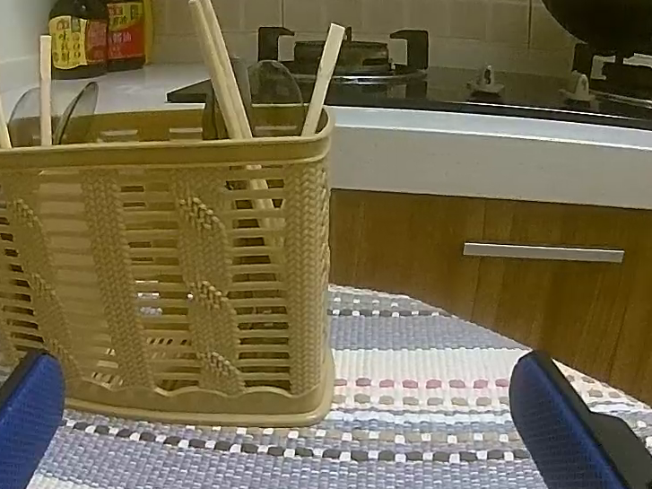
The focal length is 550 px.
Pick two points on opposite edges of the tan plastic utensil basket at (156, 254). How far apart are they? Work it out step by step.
True size ≈ 16.0 cm
Edge pixels: (137, 113), (140, 418)
Size in the image = √((140 - 137)² + (418 - 113)²) = 305 px
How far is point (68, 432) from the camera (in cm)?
25.3
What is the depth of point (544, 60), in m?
0.892
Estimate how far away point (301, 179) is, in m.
0.215
